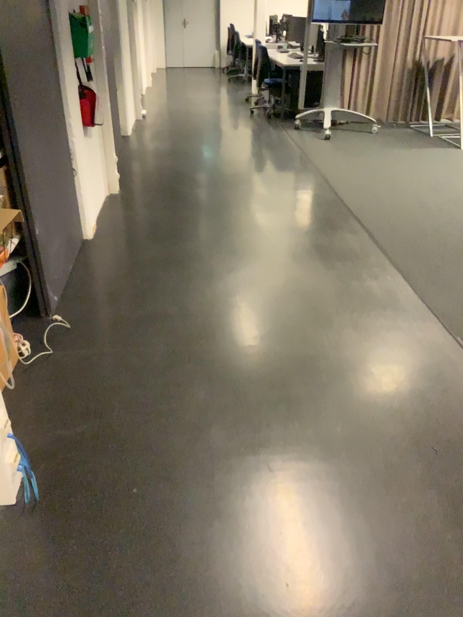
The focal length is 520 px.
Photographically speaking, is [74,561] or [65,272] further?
[65,272]

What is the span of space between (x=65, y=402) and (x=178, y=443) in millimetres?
532

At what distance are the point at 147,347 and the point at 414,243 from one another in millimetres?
2109

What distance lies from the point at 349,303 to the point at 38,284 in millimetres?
1631

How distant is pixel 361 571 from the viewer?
1.51 m

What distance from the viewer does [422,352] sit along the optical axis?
247 cm

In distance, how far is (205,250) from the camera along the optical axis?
346 centimetres

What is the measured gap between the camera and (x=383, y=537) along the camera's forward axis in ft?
5.25

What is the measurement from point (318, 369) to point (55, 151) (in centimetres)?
184

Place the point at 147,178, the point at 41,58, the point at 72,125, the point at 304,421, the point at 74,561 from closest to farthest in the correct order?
1. the point at 74,561
2. the point at 304,421
3. the point at 41,58
4. the point at 72,125
5. the point at 147,178

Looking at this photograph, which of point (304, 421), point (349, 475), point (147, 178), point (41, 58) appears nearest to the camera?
point (349, 475)

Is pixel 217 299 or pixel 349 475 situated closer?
pixel 349 475

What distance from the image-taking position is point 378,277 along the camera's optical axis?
315 centimetres

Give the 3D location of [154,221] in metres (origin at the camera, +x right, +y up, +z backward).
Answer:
(-0.58, 0.61, -3.93)

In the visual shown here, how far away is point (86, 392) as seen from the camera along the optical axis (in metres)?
2.18

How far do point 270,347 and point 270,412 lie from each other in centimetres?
46

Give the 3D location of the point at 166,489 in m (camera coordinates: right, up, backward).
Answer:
(-0.22, -0.64, -1.75)

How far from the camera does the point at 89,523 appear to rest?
164 centimetres

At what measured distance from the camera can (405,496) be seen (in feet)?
5.69

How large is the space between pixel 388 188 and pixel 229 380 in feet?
10.3

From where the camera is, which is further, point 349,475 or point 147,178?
point 147,178

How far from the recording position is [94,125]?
12.7 ft

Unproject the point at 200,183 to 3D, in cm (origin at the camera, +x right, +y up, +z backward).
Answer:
(-28, 110, -479)
